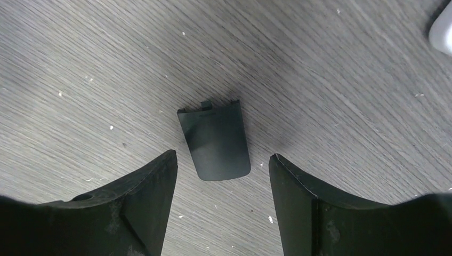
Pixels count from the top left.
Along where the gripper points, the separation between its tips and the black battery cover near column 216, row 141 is 6 millimetres.
